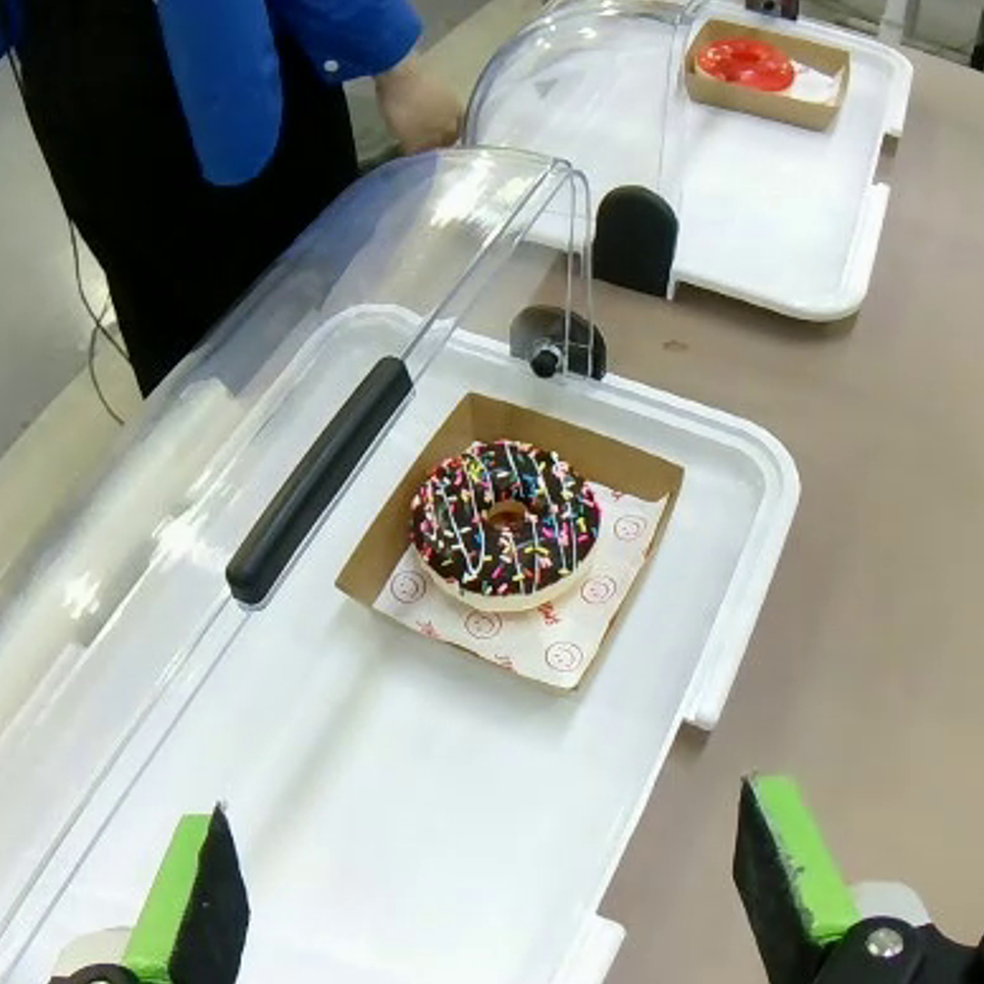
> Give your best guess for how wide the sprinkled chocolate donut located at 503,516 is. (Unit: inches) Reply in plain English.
Somewhere near 3.5 in.
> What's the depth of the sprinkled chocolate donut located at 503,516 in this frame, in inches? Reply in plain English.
It's roughly 17.6 in from the lens.
